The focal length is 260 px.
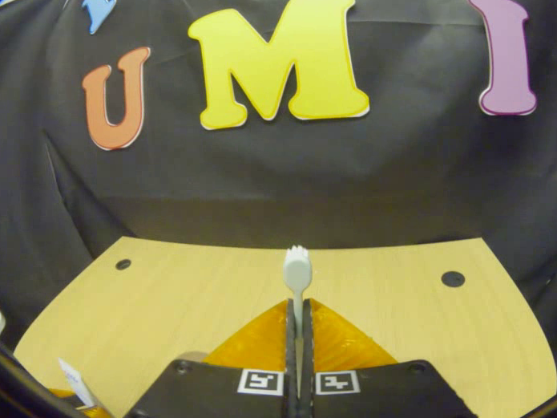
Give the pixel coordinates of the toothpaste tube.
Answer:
(75, 382)

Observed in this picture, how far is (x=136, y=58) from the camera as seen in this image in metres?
0.47

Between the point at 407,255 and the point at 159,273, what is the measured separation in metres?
0.61

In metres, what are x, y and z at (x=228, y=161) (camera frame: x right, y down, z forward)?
(-0.112, -0.115, 0.545)

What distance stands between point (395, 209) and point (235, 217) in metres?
0.37

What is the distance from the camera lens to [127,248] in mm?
716

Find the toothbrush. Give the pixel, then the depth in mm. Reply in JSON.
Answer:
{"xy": [296, 273], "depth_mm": 131}

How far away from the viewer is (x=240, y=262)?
24.17 inches

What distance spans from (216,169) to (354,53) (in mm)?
400

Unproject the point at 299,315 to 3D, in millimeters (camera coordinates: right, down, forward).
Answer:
(10, 65, 126)

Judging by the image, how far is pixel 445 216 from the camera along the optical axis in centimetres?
49.7

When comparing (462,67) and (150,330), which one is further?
(150,330)

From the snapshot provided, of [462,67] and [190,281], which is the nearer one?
[462,67]

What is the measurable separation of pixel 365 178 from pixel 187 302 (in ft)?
1.57

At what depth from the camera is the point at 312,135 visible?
475 millimetres

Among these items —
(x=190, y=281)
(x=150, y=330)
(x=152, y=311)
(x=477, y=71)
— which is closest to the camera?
(x=477, y=71)

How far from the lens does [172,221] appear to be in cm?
67.3

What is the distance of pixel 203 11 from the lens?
1.293 feet

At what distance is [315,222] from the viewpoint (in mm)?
581
